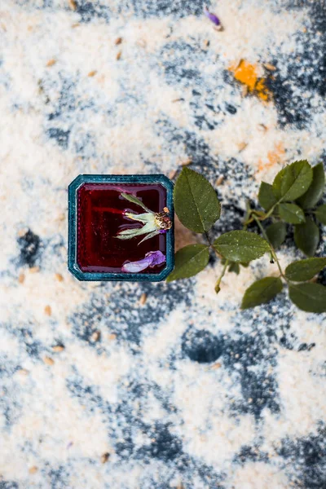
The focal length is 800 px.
What distance is the green leaf at (196, 201) from the camera at?
A. 87.7 cm
B. 13.6 cm
C. 25.3 cm
D. 47.1 cm
Answer: D. 47.1 cm
How far away from the viewer does the spot at (270, 335) sit?
A. 26.0 cm
B. 55.6 cm
Answer: B. 55.6 cm
what is distance between the green leaf at (196, 201) and the purple petal at (144, 262)
A. 5.1 cm
B. 10.1 cm
Answer: A. 5.1 cm
Let me know the depth of the square teal container at (75, 224).
A. 49.5 cm
B. 508.0 cm
C. 233.7 cm
D. 107.5 cm
Answer: A. 49.5 cm
the depth at the plant stem at (270, 245)?
A. 25.1 cm
B. 54.0 cm
Answer: B. 54.0 cm
From where this photo was taken, how far away is the purple petal at (144, 262)?
A. 101.8 cm
B. 49.0 cm
Answer: B. 49.0 cm
